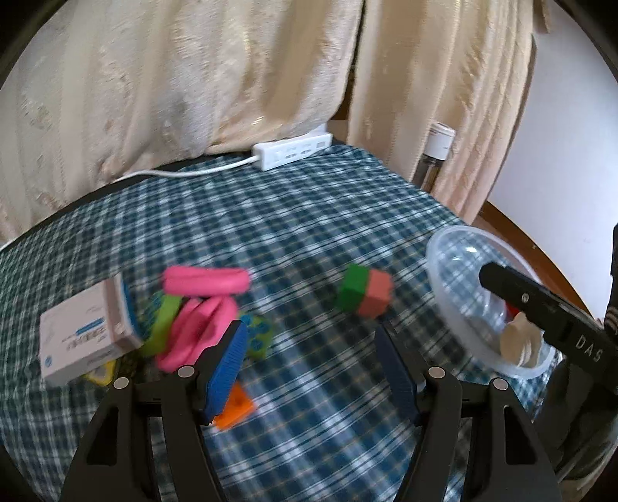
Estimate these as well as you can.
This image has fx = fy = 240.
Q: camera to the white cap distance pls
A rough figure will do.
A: Approx. 52 cm.
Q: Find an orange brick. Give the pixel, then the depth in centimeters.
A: x=235, y=406, 13 cm
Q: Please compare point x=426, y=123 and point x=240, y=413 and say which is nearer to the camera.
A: Point x=240, y=413.
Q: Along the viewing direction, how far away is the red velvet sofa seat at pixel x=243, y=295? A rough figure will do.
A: Not in view.
